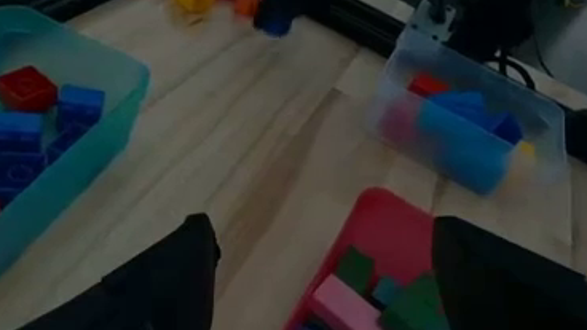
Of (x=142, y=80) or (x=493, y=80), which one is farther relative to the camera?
(x=493, y=80)

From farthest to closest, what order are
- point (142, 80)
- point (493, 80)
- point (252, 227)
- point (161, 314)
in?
point (493, 80)
point (252, 227)
point (142, 80)
point (161, 314)

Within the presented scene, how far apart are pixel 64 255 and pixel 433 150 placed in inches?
13.24

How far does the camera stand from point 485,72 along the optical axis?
0.560 metres

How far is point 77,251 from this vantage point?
32.9 cm

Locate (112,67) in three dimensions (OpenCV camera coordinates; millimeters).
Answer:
(-135, -72, 379)

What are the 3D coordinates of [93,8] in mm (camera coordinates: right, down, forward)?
(-205, -160, 519)

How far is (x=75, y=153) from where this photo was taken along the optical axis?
12.22 inches

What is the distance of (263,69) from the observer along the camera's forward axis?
21.25 inches

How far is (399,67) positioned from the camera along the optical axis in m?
0.548

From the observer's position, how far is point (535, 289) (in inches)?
2.91

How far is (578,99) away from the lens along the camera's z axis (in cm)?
72.7

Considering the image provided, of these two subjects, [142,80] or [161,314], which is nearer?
[161,314]

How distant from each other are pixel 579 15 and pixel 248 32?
3.719 meters

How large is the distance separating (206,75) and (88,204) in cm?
19.3

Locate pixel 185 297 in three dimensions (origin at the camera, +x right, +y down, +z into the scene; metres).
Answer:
(-0.017, 0.021, 0.081)

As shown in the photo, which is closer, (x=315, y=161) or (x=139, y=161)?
(x=139, y=161)

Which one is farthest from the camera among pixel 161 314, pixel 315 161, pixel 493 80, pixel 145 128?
pixel 493 80

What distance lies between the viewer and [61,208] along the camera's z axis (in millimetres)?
339

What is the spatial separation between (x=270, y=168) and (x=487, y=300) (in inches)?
14.10

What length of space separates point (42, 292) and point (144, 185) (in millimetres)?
107

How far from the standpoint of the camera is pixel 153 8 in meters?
0.555

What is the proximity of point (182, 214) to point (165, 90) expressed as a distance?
0.470 feet
